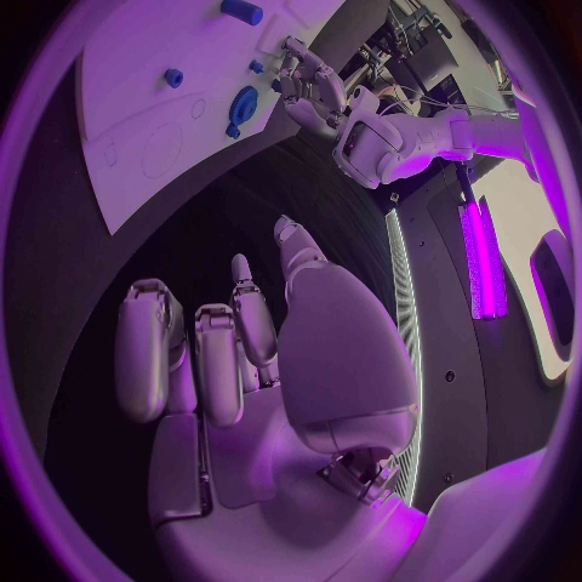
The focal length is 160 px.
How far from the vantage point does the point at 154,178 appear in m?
0.156

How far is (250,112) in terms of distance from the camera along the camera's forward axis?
0.704ft

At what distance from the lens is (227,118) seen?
0.668 feet

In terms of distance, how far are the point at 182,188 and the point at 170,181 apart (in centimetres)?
6.7

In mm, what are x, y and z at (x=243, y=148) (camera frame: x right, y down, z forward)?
(-114, -298, 358)

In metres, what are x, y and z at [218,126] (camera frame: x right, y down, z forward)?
(-0.110, -0.214, 0.202)

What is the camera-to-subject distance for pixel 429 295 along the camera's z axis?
118.0 centimetres

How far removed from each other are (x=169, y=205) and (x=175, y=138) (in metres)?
0.122

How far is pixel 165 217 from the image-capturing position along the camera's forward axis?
24.5 cm

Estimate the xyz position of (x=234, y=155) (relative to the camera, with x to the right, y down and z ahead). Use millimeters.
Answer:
(-131, -272, 347)

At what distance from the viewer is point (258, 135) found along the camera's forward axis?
0.376 meters

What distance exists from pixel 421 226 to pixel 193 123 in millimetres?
2386

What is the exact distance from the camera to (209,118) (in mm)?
170

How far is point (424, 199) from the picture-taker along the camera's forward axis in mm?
1678

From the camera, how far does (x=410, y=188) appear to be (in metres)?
2.007

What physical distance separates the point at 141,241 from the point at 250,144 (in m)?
0.339

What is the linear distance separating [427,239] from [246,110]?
2.101 meters
